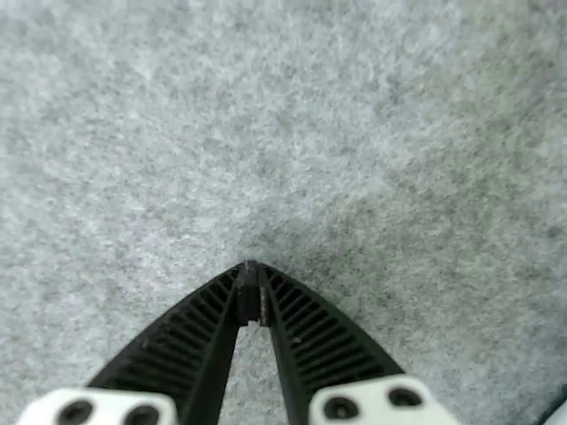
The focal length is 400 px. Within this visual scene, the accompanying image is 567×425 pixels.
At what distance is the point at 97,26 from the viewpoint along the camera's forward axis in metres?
0.096

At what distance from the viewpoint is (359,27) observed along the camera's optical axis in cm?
9.8

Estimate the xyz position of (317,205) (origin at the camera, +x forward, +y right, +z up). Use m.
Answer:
(0.112, 0.012, 0.000)

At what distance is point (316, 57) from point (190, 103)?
33 mm

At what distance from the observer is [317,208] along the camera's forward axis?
0.369 feet

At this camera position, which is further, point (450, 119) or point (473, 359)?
point (473, 359)

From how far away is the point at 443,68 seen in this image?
0.101 metres

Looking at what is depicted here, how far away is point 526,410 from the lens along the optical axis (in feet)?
0.442

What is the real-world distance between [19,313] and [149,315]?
0.038 m

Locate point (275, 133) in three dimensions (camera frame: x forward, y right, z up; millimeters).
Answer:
(104, 1, 19)

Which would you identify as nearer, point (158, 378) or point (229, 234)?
point (158, 378)

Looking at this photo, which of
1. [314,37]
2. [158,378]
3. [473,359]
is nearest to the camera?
[158,378]

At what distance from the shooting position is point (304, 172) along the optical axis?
0.108 metres

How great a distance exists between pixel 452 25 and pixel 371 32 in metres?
0.020

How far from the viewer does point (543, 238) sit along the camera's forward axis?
116mm

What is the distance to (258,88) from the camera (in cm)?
10.1

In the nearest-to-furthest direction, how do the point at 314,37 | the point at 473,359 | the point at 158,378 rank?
the point at 158,378, the point at 314,37, the point at 473,359

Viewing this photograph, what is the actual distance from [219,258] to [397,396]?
0.202 feet

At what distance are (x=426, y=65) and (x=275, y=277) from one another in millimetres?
66

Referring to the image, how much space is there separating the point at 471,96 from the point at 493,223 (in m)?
0.036

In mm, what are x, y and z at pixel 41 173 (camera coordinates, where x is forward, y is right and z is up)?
(107, -61, 9)

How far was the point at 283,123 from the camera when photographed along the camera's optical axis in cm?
10.4

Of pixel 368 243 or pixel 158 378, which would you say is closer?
pixel 158 378
